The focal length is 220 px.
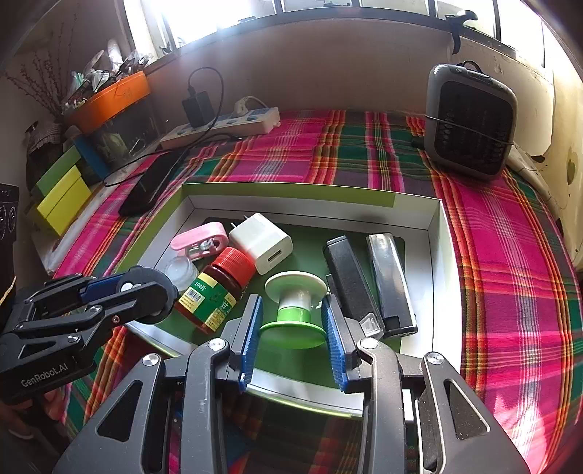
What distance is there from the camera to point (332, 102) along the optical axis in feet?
1.188

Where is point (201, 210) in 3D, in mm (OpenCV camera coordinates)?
(-95, -37, 226)

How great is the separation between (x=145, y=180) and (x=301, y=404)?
36.7 centimetres

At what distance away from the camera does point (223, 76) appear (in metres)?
0.363

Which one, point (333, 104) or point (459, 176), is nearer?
point (459, 176)

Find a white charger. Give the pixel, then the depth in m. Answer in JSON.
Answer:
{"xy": [261, 243], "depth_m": 0.156}

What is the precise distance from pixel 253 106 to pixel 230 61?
12.3 centimetres

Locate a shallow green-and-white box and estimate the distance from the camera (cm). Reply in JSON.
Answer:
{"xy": [435, 255], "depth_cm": 13.8}

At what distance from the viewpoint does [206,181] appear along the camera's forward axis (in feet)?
0.879

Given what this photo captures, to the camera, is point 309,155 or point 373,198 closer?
point 373,198

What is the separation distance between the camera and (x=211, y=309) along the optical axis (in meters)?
0.124

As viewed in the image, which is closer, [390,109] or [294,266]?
[294,266]

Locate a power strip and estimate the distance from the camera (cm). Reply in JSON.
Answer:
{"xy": [226, 126], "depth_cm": 33.7}

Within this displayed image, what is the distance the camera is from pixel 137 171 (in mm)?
365

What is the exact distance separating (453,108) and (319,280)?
0.234 meters

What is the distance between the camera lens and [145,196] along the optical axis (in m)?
0.265

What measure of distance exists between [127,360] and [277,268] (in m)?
0.153

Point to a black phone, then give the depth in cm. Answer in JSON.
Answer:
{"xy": [153, 186], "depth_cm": 27.7}

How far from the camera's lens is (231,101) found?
0.405 m

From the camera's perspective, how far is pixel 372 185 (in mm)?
212

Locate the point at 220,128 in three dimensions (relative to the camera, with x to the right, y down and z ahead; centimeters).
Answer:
(-12.2, -20.2, 34.1)

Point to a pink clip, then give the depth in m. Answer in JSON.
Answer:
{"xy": [200, 237], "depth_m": 0.167}

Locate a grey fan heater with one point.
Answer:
(470,124)
